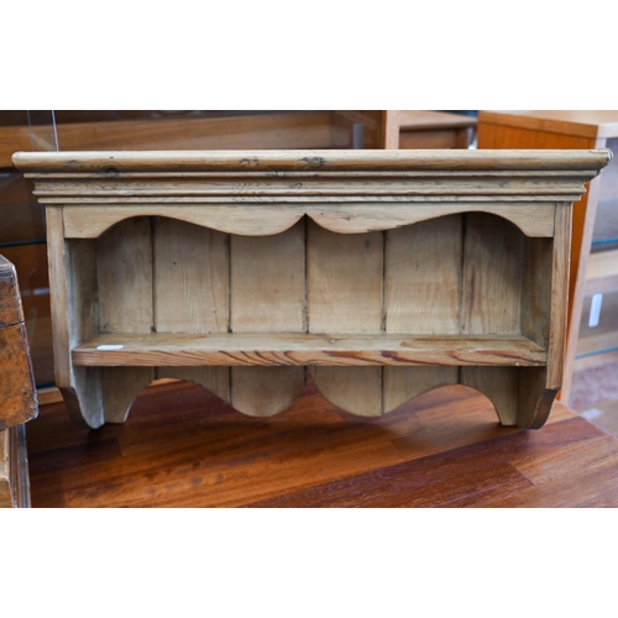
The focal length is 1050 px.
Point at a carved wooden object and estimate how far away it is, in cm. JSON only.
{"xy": [310, 273], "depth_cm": 172.3}
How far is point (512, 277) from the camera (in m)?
1.715
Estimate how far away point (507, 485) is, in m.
1.649
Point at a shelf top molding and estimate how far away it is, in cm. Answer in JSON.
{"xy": [304, 178], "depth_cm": 155.7}
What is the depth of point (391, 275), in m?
1.718
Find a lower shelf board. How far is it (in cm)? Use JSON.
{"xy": [305, 351], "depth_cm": 164.8}
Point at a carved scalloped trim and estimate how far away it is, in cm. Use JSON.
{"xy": [294, 214], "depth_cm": 158.4}
